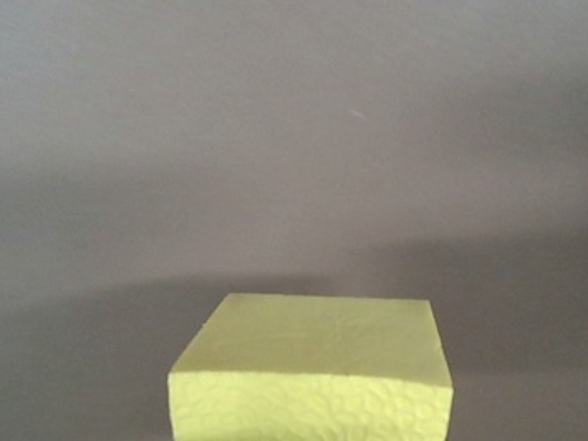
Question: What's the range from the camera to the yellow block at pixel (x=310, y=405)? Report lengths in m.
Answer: 0.132

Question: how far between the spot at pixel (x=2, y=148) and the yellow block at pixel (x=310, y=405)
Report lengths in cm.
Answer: 18.8

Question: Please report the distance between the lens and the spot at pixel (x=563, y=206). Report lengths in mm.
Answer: 260

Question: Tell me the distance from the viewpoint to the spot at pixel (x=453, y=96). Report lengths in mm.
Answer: 251

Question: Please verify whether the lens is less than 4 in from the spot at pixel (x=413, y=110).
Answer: nope

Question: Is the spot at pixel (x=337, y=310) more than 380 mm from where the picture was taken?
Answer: nope

